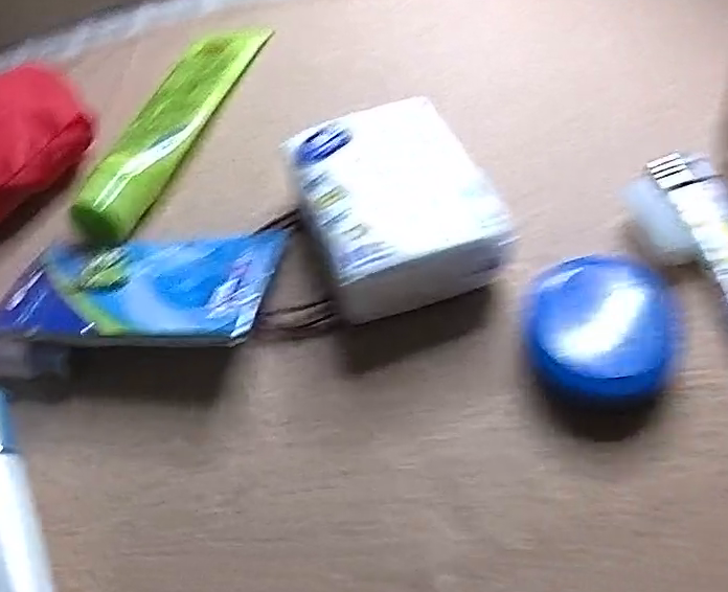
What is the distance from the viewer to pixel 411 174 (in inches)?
8.39

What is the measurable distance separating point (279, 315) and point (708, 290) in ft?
0.503

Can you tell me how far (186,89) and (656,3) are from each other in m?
0.260

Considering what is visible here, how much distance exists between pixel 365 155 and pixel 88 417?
0.443 ft

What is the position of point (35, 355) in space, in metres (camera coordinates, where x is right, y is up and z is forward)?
(-0.120, -0.019, 0.215)

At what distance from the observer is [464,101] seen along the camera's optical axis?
27.7cm

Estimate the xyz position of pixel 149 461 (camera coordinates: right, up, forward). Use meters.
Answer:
(-0.070, -0.054, 0.199)

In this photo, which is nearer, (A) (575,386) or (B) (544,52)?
(A) (575,386)

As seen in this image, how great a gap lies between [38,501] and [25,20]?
0.374 metres

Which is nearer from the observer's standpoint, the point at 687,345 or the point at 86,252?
the point at 687,345

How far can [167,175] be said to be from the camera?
26.9 cm

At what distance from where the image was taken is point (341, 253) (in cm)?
19.8

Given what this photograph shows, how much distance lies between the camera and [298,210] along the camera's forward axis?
0.827ft

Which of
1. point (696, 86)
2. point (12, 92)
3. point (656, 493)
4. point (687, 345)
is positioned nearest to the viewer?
point (656, 493)

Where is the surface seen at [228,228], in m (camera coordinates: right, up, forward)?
(-0.053, 0.028, 0.253)

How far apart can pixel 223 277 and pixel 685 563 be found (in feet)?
0.576

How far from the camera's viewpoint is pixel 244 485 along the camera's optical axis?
0.623ft

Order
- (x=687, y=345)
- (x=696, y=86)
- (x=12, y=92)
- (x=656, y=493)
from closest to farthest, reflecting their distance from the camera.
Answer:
(x=656, y=493), (x=687, y=345), (x=696, y=86), (x=12, y=92)

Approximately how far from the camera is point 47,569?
6.75 inches

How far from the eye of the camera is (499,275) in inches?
8.69

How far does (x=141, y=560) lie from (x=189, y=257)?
11.3cm

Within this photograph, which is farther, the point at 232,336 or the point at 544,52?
the point at 544,52

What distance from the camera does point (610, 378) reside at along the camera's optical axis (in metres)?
0.179
